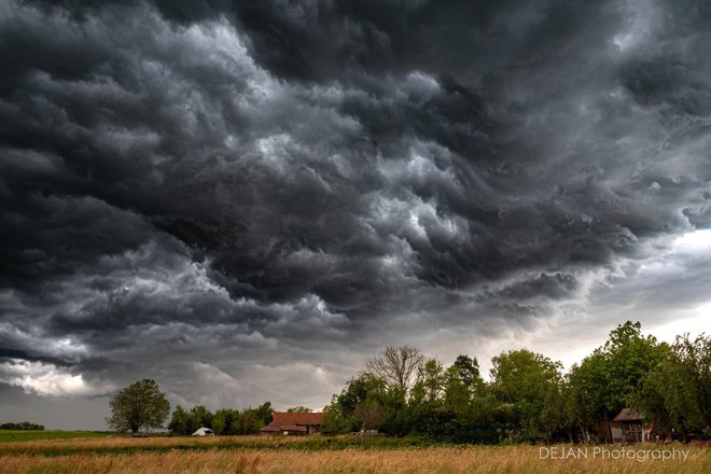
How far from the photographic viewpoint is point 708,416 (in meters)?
30.5

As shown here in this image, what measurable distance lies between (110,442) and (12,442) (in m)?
16.8

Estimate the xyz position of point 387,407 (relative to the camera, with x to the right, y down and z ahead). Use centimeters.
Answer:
(444, 2387, 7056)

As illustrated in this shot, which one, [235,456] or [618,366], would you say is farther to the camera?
[618,366]

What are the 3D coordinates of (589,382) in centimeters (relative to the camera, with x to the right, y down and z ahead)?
(2450, 1527, 5278)

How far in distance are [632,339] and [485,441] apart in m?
20.7

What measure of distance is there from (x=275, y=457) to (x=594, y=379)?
154 ft

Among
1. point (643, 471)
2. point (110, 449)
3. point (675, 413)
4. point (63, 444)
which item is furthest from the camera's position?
point (63, 444)

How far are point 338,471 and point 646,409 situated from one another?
3593 centimetres

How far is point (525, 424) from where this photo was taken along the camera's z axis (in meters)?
60.2

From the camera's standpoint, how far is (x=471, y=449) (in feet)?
69.4

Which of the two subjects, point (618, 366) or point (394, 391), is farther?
point (394, 391)

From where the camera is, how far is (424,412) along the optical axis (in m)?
66.8

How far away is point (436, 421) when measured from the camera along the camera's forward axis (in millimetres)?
65312

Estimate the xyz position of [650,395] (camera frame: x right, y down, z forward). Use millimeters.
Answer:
(23059, 12436, 39500)

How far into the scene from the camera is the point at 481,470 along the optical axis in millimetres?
12250

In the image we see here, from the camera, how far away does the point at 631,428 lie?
5775 centimetres

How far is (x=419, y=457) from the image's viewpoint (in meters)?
16.4

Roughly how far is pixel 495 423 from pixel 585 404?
14.3 meters

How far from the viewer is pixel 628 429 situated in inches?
2302

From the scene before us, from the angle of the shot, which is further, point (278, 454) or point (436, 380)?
point (436, 380)

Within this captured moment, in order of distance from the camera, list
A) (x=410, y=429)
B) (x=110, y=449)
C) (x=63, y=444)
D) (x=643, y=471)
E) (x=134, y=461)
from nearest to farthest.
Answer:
(x=643, y=471)
(x=134, y=461)
(x=110, y=449)
(x=63, y=444)
(x=410, y=429)

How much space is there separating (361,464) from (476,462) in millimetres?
3139
